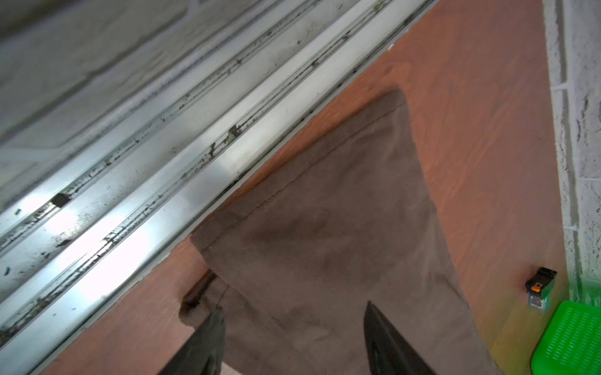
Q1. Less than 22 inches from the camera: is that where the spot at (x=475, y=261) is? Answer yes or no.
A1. Yes.

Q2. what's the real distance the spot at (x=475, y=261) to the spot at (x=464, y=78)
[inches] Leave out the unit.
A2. 9.7

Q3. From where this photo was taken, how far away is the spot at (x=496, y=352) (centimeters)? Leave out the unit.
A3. 41.1

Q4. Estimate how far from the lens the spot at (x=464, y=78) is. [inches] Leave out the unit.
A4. 9.5

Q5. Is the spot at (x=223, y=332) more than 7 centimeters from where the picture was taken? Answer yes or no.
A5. Yes.

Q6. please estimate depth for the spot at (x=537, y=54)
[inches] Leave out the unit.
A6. 11.9

